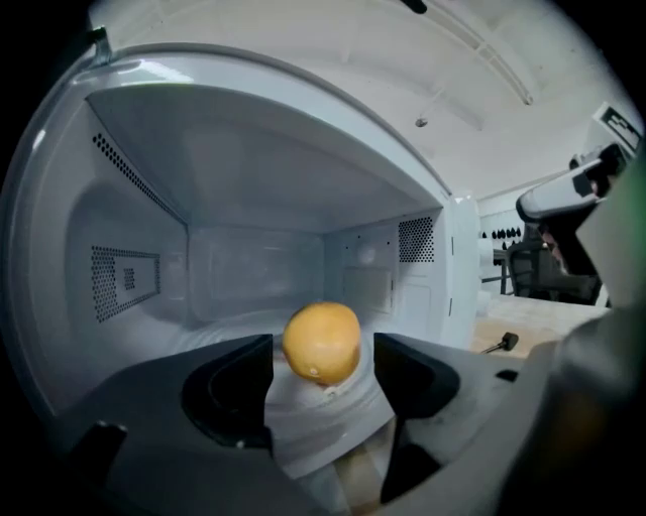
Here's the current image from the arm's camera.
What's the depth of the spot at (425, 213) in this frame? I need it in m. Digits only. 0.19
